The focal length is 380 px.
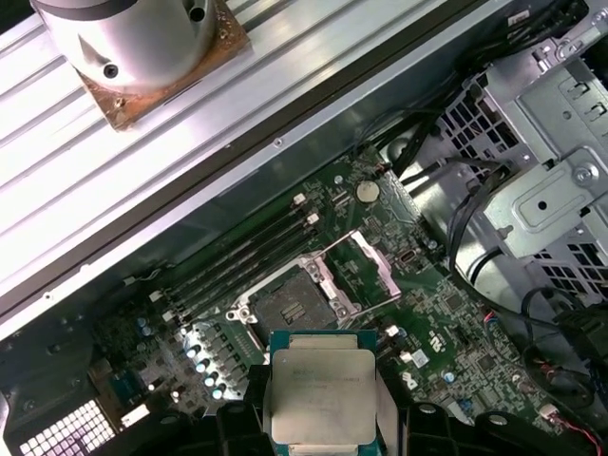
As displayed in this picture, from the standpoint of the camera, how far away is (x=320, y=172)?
33.8 centimetres

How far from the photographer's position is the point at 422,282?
33.0 centimetres

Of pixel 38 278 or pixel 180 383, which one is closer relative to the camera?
pixel 38 278

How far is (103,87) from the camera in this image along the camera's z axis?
14.03 inches

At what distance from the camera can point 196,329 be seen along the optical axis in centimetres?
32.9

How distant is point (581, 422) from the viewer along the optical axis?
30.6cm

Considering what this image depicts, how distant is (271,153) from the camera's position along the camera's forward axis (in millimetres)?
188

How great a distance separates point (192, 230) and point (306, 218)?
103mm

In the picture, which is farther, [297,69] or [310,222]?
[297,69]

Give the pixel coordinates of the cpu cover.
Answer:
(380,269)

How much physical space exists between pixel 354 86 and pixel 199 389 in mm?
275

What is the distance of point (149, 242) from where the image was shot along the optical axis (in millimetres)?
191

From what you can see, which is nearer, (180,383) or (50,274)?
(50,274)

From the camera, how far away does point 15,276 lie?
0.353m

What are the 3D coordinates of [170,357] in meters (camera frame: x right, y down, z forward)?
(-0.115, 0.110, 0.328)

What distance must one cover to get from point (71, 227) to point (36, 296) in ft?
0.642

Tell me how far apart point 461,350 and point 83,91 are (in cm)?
42.9

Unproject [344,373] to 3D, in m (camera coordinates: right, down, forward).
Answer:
(0.017, 0.058, 0.153)
